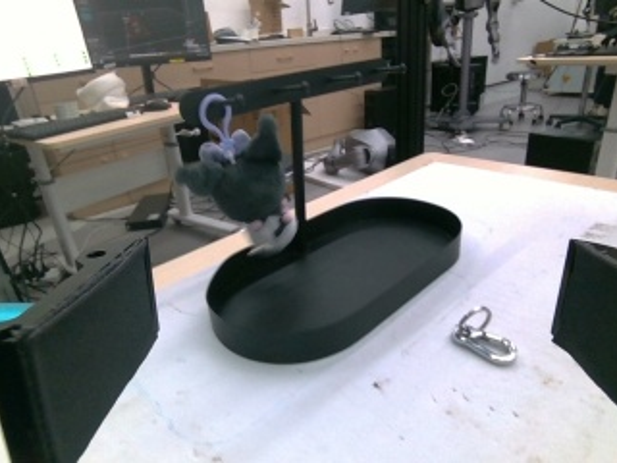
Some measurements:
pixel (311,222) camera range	0.48 m.
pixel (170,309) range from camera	0.39 m.
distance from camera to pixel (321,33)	3.30 m.
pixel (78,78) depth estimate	2.03 m.
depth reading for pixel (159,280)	0.47 m.
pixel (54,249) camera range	1.91 m.
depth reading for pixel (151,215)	2.20 m.
